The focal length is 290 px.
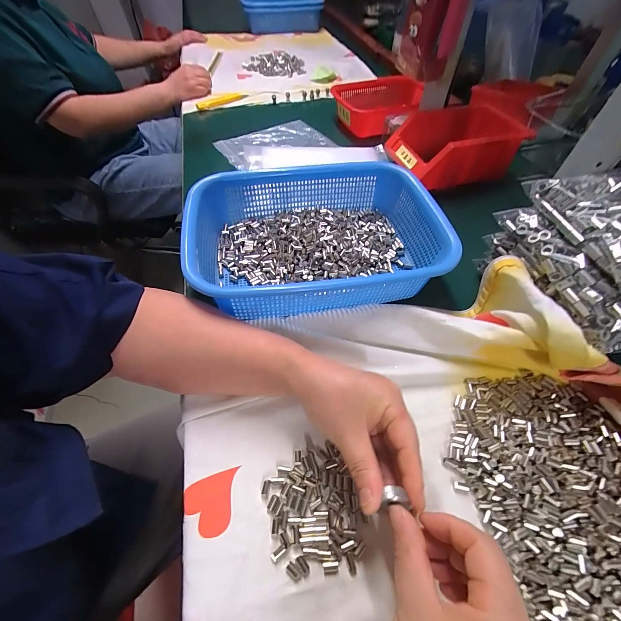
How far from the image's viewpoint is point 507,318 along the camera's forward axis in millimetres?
269

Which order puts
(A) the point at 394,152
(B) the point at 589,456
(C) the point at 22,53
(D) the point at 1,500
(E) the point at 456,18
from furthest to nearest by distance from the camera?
1. (C) the point at 22,53
2. (A) the point at 394,152
3. (E) the point at 456,18
4. (B) the point at 589,456
5. (D) the point at 1,500

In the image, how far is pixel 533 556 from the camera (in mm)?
214

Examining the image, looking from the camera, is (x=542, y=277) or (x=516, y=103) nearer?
(x=542, y=277)

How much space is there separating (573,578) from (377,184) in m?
0.427

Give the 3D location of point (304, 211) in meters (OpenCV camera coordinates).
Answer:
(-0.008, -0.141, 0.414)

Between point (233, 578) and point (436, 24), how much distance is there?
646 millimetres

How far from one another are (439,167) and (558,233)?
216 mm

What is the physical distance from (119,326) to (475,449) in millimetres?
322

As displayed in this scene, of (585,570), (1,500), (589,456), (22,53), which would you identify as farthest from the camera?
(22,53)

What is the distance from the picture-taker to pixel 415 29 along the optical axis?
421 millimetres

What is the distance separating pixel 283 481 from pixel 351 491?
0.056 m

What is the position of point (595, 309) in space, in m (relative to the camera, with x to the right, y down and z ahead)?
(0.234, -0.001, 0.239)

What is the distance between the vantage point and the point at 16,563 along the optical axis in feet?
0.538

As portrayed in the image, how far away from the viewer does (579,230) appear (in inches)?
10.08

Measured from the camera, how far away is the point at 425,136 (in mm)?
502

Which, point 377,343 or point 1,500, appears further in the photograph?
point 377,343

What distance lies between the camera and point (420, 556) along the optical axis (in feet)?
0.545

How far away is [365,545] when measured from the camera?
0.715ft

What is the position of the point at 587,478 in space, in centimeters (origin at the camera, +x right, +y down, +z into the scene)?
(22.3, 13.5, 23.4)

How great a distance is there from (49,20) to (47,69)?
0.177 metres

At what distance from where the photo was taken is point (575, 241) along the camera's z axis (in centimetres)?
25.7
